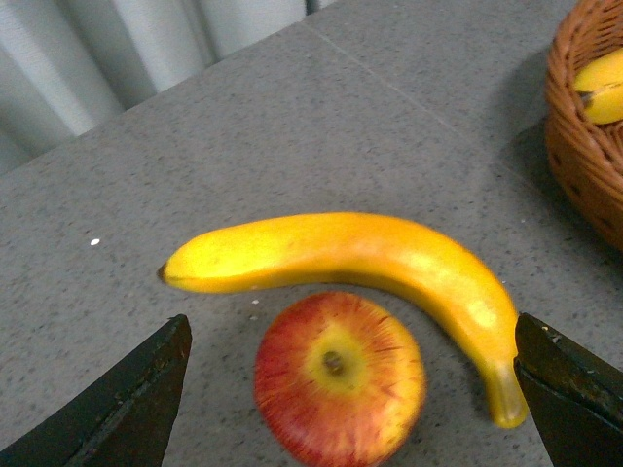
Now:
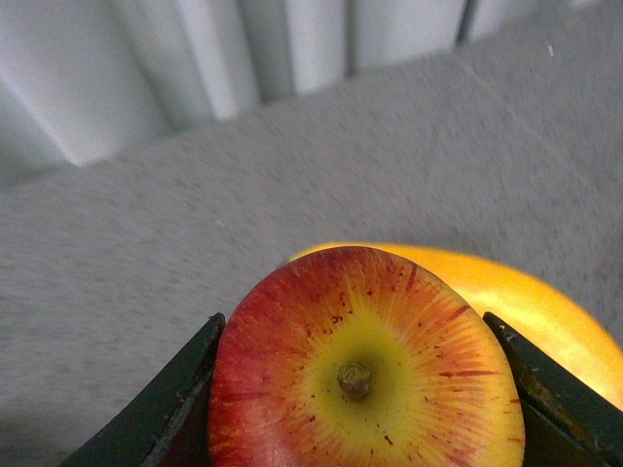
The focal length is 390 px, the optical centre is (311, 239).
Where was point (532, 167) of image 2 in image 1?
[395, 118]
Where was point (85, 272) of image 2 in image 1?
out of view
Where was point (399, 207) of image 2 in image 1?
[276, 183]
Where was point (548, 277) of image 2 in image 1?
[423, 217]
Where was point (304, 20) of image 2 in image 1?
[140, 14]
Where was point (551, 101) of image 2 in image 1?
[403, 54]
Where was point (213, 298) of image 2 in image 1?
[98, 319]
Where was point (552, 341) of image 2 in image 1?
[422, 272]
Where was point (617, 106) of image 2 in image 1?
[459, 49]
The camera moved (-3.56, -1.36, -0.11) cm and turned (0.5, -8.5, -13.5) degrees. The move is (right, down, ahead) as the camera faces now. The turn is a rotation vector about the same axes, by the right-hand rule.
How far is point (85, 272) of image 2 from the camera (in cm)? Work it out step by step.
Match in image 1: out of view, so can't triangulate
Estimated depth ≈ 24.9 cm
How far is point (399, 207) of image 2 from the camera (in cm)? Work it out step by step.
Match in image 1: (276, 183)
Lens distortion: small
Without the rotation = (276, 183) rotated by (-0.5, 8.5, 13.5) degrees = (347, 187)
Disparity in x = 347 - 399 = -52 px
Pixels from centre = 347 - 311 = 36 px
Depth = (focal length * move right - pixels from centre * move ahead) / disparity = (390 * (-3.56) - 36 * (-0.11)) / (-52) = (-1388.4 - (-3.96)) / (-52) = -1384.44 / (-52) = 26.6 cm
